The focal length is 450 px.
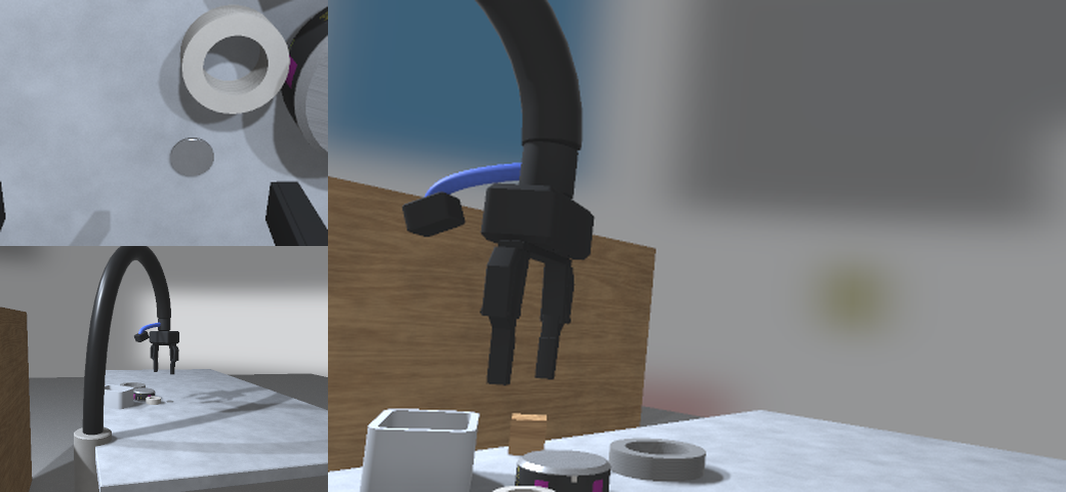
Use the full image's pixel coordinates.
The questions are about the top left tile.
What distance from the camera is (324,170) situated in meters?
0.275

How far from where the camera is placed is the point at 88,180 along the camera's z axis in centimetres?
27.7

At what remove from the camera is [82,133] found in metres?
0.261

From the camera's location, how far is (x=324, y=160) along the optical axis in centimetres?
27.2

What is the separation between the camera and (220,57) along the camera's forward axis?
0.240 metres
